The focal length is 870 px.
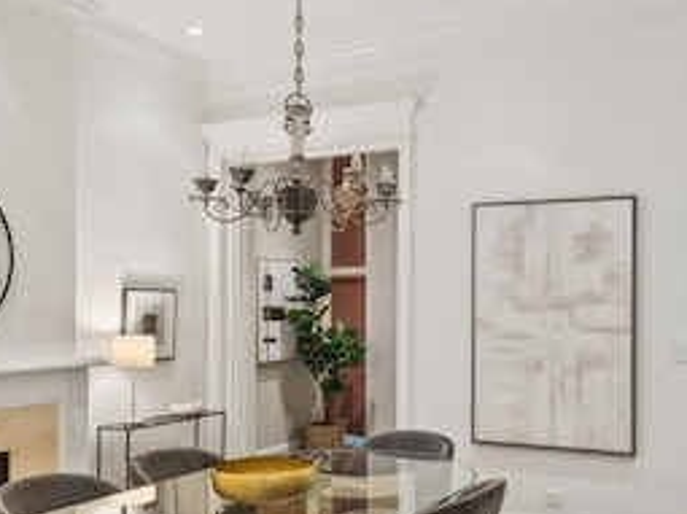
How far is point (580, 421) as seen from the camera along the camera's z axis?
4638 mm

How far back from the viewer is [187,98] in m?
6.11

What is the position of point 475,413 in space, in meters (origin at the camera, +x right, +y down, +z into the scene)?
(0.78, 0.92, 4.99)

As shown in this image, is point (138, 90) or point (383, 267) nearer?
point (138, 90)

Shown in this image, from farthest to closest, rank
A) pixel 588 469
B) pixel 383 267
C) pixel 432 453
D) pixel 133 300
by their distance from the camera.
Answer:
pixel 383 267 > pixel 133 300 > pixel 588 469 > pixel 432 453

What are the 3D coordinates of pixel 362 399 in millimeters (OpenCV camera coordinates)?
(199, 1414, 8432)

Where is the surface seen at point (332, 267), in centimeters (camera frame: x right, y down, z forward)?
(-9, 12, 856)

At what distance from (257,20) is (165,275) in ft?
5.70

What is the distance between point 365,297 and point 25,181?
420cm

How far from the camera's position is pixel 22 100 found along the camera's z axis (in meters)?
4.66

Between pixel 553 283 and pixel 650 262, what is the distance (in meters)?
0.54

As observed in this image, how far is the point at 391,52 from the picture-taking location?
5.47 metres

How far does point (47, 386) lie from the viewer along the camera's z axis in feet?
15.0

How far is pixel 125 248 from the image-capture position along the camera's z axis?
18.2 feet

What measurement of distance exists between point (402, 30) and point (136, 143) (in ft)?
5.98

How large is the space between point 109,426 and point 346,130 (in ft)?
7.60

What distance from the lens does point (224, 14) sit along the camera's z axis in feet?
17.1

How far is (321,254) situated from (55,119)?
4045mm

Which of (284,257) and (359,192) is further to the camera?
(284,257)

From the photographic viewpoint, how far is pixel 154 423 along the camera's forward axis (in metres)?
5.25

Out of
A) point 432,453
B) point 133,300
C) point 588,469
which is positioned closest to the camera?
point 432,453

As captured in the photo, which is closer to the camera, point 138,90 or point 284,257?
point 138,90

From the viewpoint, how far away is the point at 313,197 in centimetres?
326
